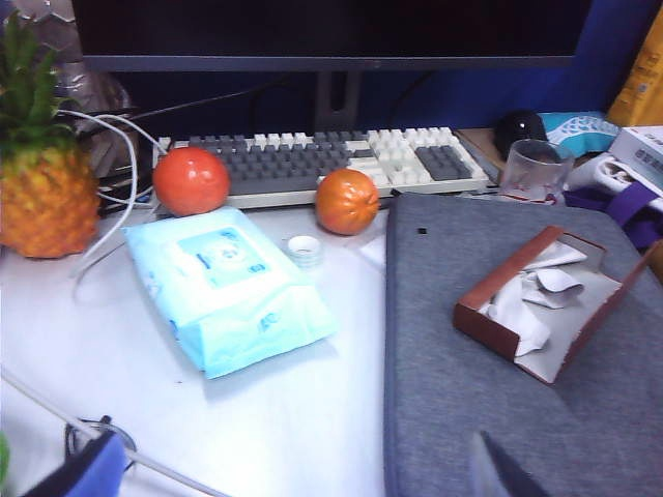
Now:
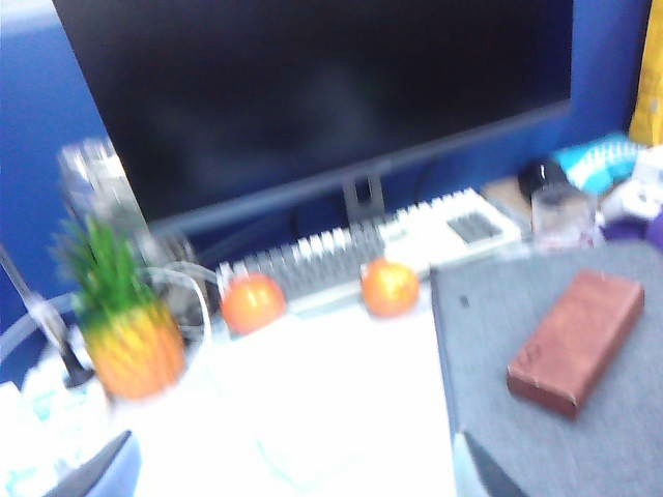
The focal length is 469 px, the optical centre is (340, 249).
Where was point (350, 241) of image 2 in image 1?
[312, 144]
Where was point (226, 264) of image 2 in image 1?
[167, 138]
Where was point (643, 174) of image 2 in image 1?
[620, 151]
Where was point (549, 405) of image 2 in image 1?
[491, 345]
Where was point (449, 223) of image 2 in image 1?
[419, 152]
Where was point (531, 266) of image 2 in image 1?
[495, 212]
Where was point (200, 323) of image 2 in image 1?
[126, 197]
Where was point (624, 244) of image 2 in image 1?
[586, 211]
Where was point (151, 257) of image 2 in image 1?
[80, 99]
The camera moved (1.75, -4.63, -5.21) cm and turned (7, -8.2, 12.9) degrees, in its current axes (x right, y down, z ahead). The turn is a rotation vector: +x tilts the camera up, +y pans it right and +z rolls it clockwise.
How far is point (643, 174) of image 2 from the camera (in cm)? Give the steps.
In image 1: (620, 151)
Lens distortion: small
Without the rotation = (620, 151) rotated by (-7, 8.2, -12.9) degrees = (684, 131)
Shift in y = 131 - 174 = -43 px
Pixels from centre = 131 - 249 = -118 px
Depth = (focal length * move down - pixels from centre * move ahead) / shift = (469 * (-4.63) - (-118) * (-5.21)) / (-43) = (-2171.47 - 614.78) / (-43) = -2786.25 / (-43) = 64.8 cm
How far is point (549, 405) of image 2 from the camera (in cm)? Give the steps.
In image 1: (491, 345)
Lens distortion: small
Without the rotation = (491, 345) rotated by (-7, 8.2, -12.9) degrees = (601, 366)
Shift in x = 601 - 549 = 52 px
Pixels from centre = 601 - 340 = 261 px
Depth = (focal length * move right - pixels from centre * move ahead) / shift = (469 * 1.75 - 261 * (-5.21)) / 52 = (820.75 - (-1359.81)) / 52 = 2180.56 / 52 = 41.9 cm
